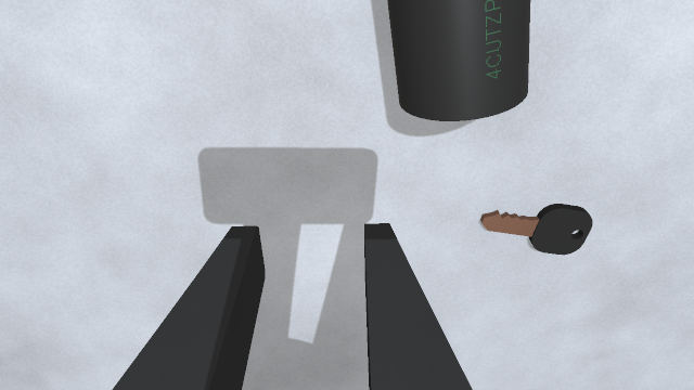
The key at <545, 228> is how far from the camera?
17.2 centimeters
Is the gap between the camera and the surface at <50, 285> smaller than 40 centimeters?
yes
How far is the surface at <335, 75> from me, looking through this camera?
14.6 centimeters
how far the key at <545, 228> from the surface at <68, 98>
15.8 centimeters
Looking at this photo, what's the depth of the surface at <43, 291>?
18.9 centimeters
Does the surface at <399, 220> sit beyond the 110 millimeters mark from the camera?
yes
